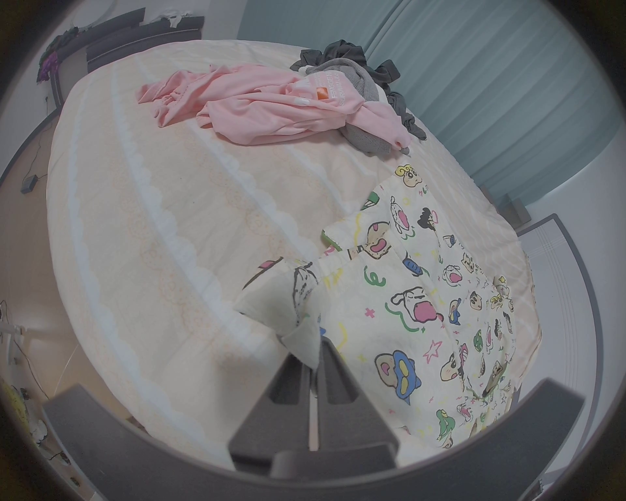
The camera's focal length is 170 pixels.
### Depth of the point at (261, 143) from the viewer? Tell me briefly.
About 165 millimeters.

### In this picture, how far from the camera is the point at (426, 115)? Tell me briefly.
That's 876 millimeters.

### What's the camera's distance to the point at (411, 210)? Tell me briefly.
Depth: 198 millimeters.

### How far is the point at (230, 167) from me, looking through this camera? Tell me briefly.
Close to 141 millimeters.

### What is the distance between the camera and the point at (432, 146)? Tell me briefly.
Estimated at 542 millimeters.

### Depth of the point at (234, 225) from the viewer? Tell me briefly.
I'd estimate 122 millimeters.

